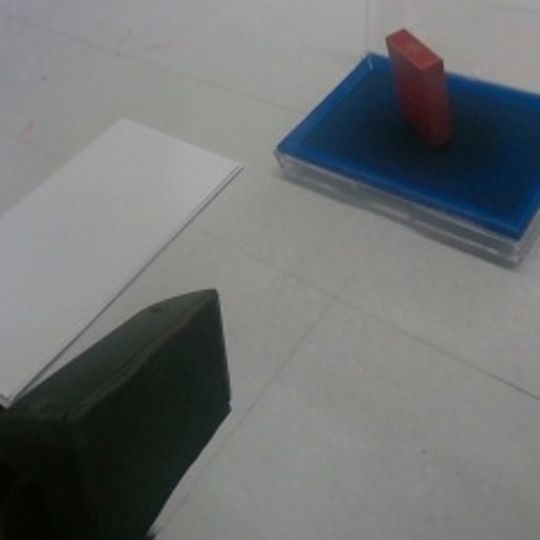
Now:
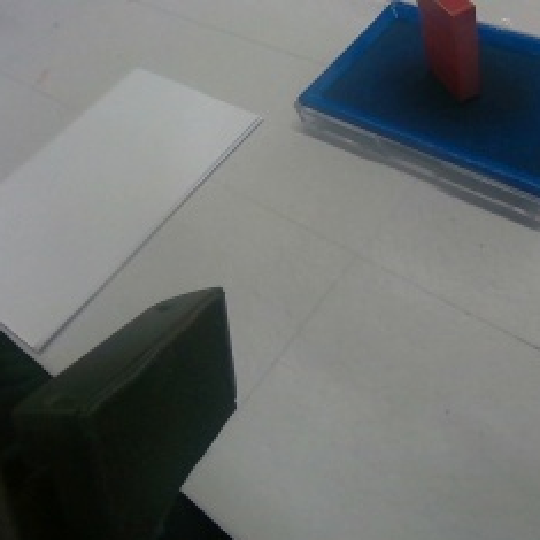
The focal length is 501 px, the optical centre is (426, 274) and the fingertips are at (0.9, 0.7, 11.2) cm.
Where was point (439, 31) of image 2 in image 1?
[410, 83]
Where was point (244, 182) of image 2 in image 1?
[224, 228]
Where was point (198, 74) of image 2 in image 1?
[181, 124]
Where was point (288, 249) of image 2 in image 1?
[267, 292]
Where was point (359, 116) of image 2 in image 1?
[336, 162]
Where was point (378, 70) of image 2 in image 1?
[354, 119]
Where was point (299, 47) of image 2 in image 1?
[279, 97]
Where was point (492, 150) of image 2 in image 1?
[464, 193]
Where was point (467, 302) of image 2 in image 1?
[442, 341]
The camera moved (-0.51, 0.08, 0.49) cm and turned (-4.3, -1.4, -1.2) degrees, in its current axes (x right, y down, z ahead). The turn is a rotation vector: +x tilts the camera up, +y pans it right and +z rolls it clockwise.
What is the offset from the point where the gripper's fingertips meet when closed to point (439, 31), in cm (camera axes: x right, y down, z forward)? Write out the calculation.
Match in image 1: (410, 83)
Lens distortion: small
Without the rotation = (410, 83) rotated by (4.3, 1.4, 1.2) degrees = (426, 38)
Disparity in x = 426 - 439 = -13 px
Pixels from centre = 426 - 426 = 0 px
Depth = (focal length × move right - pixels from centre × move ahead) / disparity = (501 × (-0.51) - 0 × 0.49) / (-13) = (-255.51 - 0) / (-13) = -255.51 / (-13) = 19.7 cm
Right of the camera = (x - centre x) × depth / focal length = (439 - 426) × 19.7 / 501 = 0.5 cm
Down from the camera = (y - centre y) × depth / focal length = (31 - 274) × 19.7 / 501 = -9.6 cm
Offset = (right, down, depth) - fingertips = (0.5, -9.6, 19.7) - (0.9, 0.7, 11.2) = (-0.4, -10.3, 8.5) cm
Would the fingertips close on that exact spot? no
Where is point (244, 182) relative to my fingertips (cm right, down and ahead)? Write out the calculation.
Match in image 1: (224, 228)
Lens distortion: small
Without the rotation = (224, 228) rotated by (4.3, 1.4, 1.2) degrees = (238, 186)
Disparity in x = 238 - 244 = -6 px, too small to triangulate
Estimated depth ≈ 24.1 cm
Right of the camera = (x - centre x) × depth / focal length = (244 - 426) × 24.1 / 501 = -8.8 cm
Down from the camera = (y - centre y) × depth / focal length = (182 - 274) × 24.1 / 501 = -4.4 cm
Offset = (right, down, depth) - fingertips = (-8.8, -4.4, 24.1) - (0.9, 0.7, 11.2) = (-9.7, -5.1, 12.9) cm
Would the fingertips close on that exact spot? no
